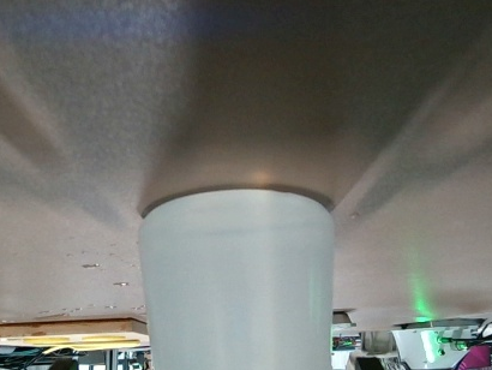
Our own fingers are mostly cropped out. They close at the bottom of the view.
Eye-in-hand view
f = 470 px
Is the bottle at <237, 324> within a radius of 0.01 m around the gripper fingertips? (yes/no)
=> no
